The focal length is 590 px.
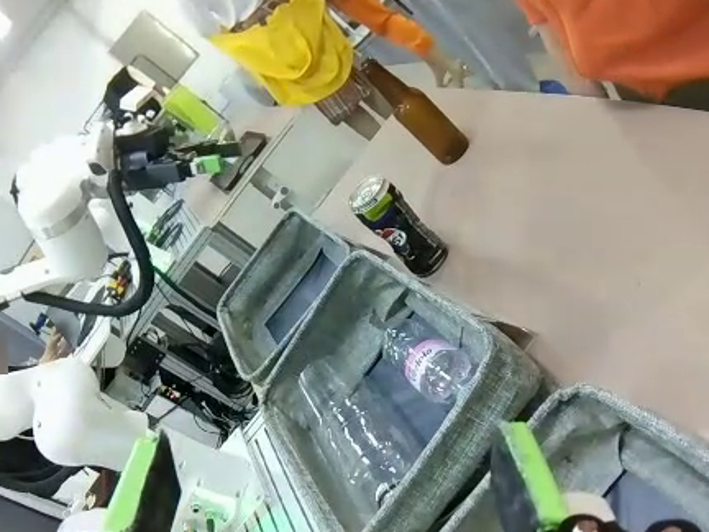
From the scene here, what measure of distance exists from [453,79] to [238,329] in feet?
7.02

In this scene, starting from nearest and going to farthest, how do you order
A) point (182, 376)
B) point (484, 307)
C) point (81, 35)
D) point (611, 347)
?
point (611, 347)
point (484, 307)
point (182, 376)
point (81, 35)

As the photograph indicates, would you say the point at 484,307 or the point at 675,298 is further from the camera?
the point at 484,307

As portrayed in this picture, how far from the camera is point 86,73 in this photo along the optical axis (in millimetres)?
4762

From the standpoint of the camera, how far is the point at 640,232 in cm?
51.4

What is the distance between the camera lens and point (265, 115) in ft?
8.07

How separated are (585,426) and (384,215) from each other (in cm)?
36.5

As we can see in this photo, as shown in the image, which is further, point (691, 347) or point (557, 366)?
point (557, 366)

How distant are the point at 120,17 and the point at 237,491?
512.1 cm

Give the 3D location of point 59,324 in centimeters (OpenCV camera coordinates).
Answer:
(-150.9, 29.3, 279.9)

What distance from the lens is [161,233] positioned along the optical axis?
2598 mm

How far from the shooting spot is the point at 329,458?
61.4cm

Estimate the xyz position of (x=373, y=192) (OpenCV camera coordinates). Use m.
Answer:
(0.022, -0.083, 0.677)

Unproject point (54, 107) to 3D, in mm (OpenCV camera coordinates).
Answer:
(-2588, -1406, 4628)

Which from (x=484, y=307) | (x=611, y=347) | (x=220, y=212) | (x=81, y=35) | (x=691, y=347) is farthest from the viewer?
(x=81, y=35)

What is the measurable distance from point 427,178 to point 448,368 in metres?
0.38

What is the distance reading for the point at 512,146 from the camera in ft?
2.47

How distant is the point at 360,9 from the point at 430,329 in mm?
2363

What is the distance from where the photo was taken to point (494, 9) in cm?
206.5

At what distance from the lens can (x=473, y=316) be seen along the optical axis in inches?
18.78

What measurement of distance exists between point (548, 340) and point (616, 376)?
89 millimetres

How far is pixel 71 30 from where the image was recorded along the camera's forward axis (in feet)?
15.27

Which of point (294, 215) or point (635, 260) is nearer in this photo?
point (635, 260)
